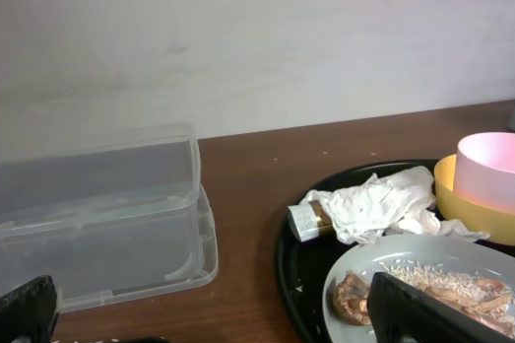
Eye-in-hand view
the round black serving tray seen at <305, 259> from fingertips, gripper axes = Right 9.2 cm / down 14.4 cm / forward 18.5 cm.
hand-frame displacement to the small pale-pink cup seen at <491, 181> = Right 24.5 cm / down 5.4 cm / forward 18.1 cm.
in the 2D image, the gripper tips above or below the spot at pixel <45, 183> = Below.
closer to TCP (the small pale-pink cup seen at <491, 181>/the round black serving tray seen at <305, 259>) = The round black serving tray.
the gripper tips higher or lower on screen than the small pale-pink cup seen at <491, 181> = Lower.
